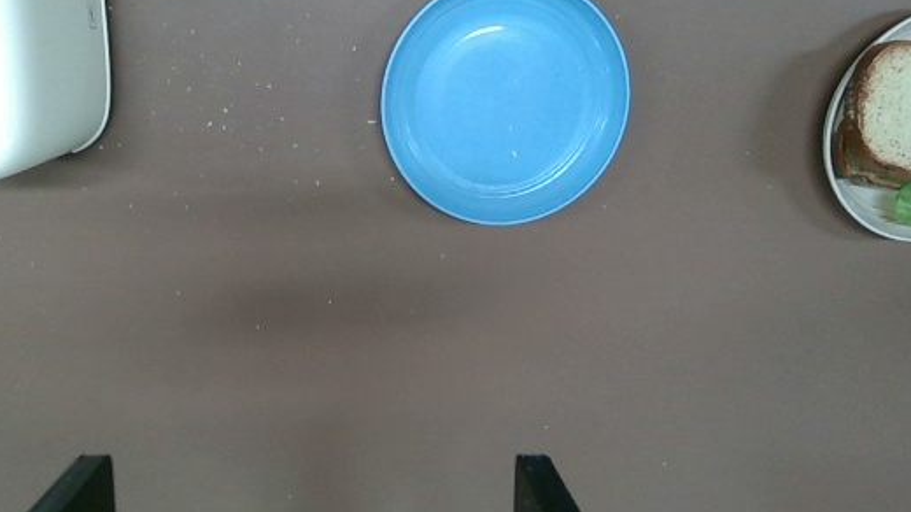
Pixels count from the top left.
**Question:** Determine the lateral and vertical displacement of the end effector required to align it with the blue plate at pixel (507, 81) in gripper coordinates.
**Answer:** 12.9 centimeters to the right and 13.4 centimeters up

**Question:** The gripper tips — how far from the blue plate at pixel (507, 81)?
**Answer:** 44.0 centimeters

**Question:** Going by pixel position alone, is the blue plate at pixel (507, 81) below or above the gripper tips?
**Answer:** above

